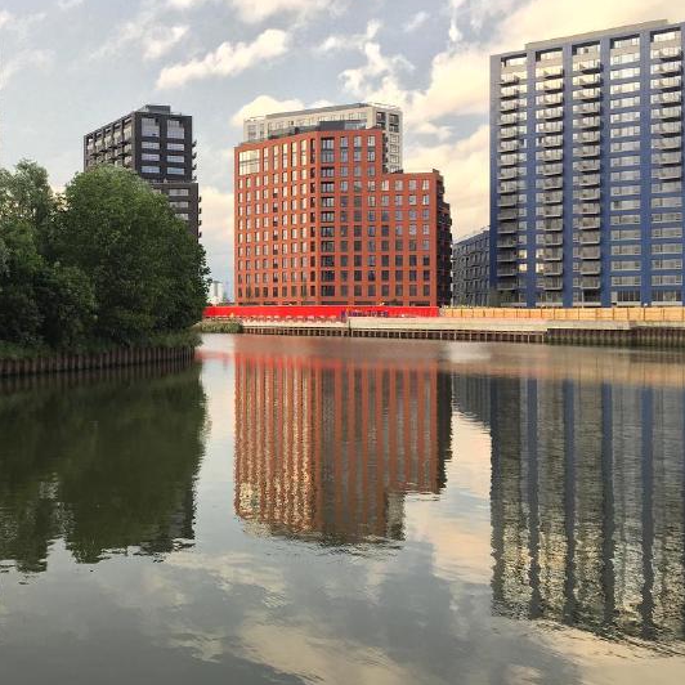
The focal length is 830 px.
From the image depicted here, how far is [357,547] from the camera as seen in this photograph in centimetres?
1902

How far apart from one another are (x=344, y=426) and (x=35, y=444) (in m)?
13.8

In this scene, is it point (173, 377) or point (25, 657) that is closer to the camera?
point (25, 657)

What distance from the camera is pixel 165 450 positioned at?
108 ft

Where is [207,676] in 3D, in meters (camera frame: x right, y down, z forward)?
(-2.01, 5.00, 12.31)

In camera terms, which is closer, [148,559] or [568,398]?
[148,559]

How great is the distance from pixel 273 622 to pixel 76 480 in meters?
14.3

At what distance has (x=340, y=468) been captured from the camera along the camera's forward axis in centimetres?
2893

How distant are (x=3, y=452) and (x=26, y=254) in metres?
40.6

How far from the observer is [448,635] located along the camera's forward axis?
543 inches

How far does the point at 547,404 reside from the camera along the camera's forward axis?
4838 centimetres

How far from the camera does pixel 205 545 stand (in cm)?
1925

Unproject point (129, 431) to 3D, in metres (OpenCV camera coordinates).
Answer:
(-9.79, 4.12, 37.94)

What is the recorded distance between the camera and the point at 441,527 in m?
20.9

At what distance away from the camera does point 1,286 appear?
6796 centimetres

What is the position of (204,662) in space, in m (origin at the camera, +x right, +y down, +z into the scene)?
(-2.15, 4.98, 12.79)

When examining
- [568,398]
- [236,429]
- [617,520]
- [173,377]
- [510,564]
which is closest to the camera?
[510,564]

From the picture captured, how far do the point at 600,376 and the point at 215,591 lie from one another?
59784 millimetres

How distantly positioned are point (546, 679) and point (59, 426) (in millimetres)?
31899

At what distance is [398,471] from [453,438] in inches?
332

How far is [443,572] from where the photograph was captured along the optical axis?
17.2 meters

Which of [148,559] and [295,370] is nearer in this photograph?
[148,559]

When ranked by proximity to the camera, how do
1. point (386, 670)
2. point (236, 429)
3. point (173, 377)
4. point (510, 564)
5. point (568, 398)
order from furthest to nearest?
point (173, 377) → point (568, 398) → point (236, 429) → point (510, 564) → point (386, 670)
